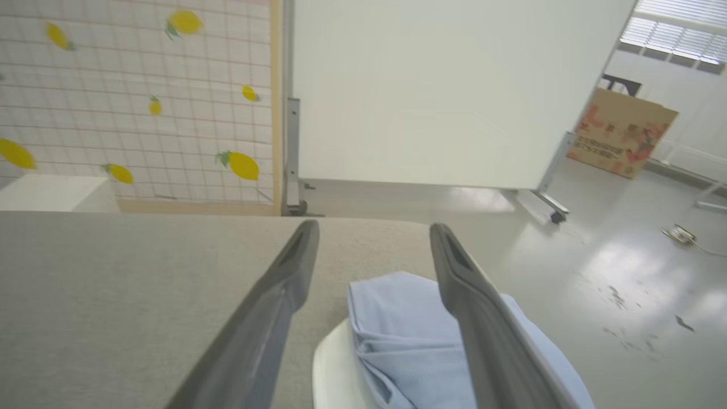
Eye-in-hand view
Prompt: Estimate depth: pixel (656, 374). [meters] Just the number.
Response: 0.649

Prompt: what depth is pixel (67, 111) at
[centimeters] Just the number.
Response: 66.2

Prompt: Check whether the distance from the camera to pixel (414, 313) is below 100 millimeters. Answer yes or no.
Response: no

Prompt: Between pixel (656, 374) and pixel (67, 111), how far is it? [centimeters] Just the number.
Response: 159.0

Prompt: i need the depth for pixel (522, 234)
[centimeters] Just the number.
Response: 113.5

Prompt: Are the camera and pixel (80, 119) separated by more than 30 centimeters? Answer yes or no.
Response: yes

